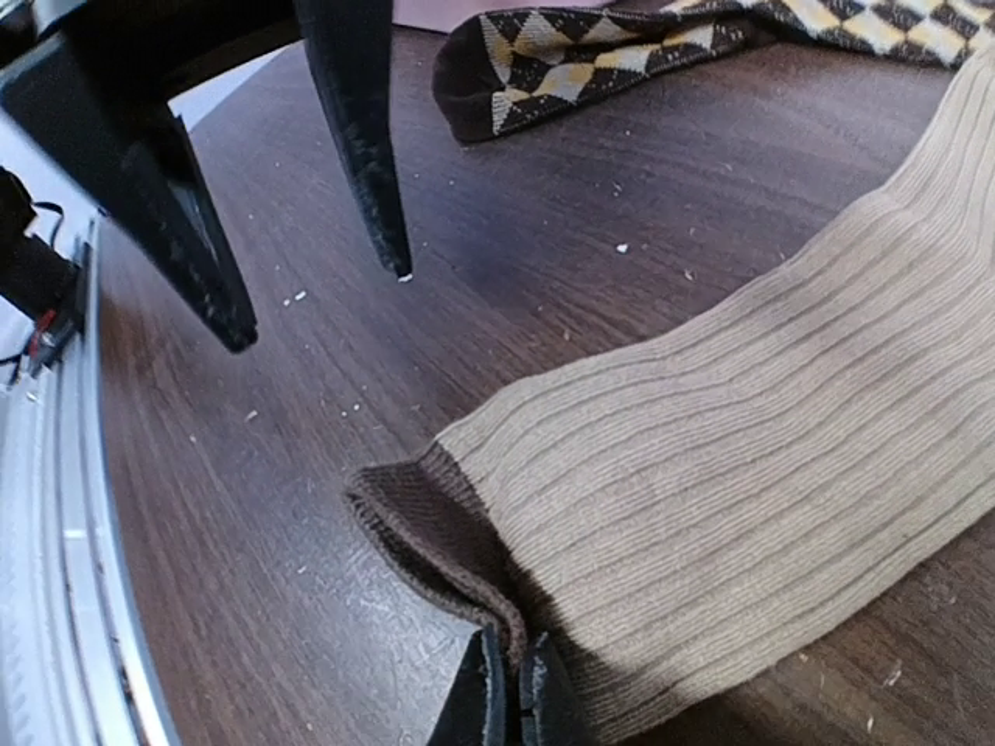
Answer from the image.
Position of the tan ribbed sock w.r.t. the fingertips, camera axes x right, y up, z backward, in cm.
(3.3, 2.9, -0.4)
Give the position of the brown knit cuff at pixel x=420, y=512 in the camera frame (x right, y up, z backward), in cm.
(-1.8, -3.1, -11.1)
